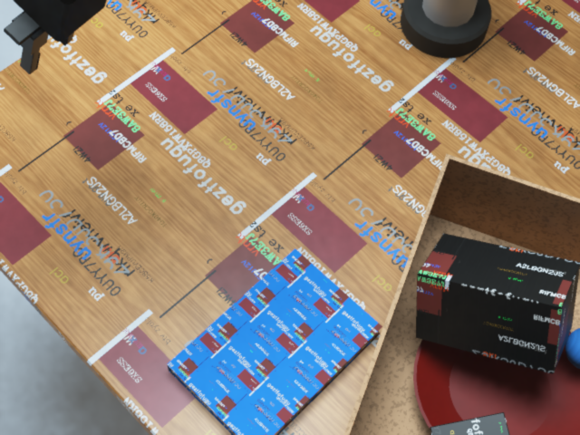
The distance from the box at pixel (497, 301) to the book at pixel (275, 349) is 22.6 cm.
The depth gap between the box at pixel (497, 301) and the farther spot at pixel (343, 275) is 14.9 cm.
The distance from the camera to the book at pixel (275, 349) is 92.4 cm.
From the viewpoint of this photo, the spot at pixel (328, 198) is 103.0 cm away.
